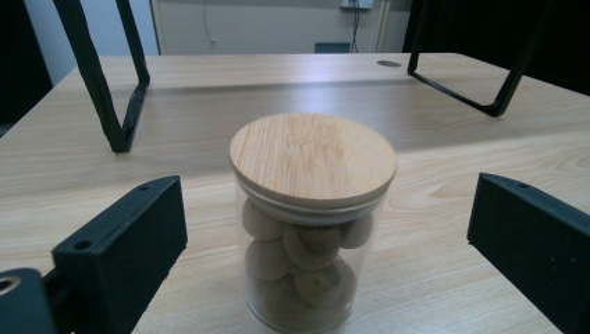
**Judge whether the surface at (170,53) lies more than 63cm away from the camera.**
Yes

**Judge whether the surface at (305,35) lies more than 200cm away from the camera.**
No

**Judge whether the surface at (132,120) lies more than 70cm away from the camera.**
No

**Judge whether the surface at (29,191) lies more than 10cm away from the camera.**
Yes

